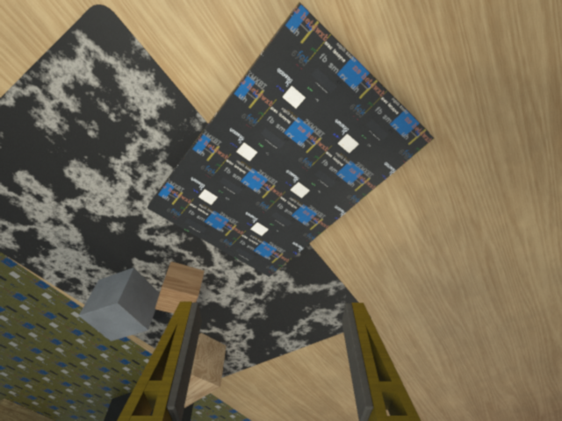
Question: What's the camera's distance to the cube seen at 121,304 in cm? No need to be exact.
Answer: 37 cm or so.

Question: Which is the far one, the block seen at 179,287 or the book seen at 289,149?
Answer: The block, I'd say.

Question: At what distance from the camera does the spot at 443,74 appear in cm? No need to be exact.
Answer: It's roughly 27 cm from the lens.

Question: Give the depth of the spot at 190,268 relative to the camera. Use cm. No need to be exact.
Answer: I'd say 40 cm.

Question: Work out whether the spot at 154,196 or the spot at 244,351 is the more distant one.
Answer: The spot at 244,351, it's more distant.

